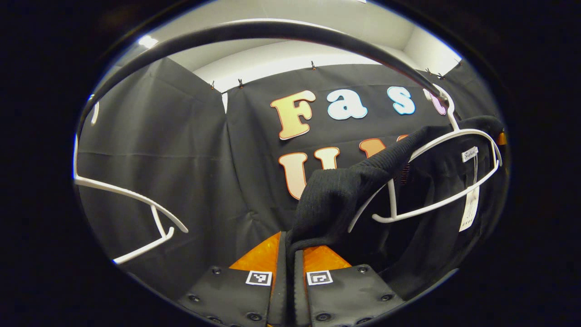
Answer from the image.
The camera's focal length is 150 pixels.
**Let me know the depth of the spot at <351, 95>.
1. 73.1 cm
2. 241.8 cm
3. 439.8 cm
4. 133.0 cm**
1. 73.1 cm

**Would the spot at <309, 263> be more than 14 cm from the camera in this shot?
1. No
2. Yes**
1. No

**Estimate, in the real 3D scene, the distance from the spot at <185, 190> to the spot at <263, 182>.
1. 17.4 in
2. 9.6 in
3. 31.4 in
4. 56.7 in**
1. 17.4 in

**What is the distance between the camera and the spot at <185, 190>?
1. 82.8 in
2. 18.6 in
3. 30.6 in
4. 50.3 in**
2. 18.6 in

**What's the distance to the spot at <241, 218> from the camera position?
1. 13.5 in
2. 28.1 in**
2. 28.1 in

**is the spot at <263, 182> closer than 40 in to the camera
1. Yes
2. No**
1. Yes

